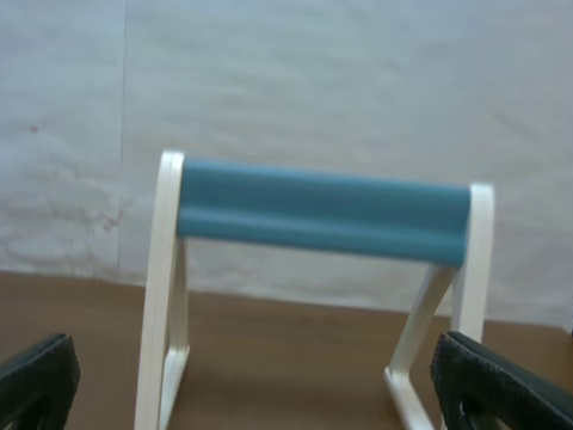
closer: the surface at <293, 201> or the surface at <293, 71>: surface at <293, 201>
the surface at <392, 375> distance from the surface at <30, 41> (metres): 0.702
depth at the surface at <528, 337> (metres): 0.673
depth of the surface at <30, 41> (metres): 0.564
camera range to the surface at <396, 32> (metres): 0.597
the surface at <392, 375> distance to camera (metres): 0.495
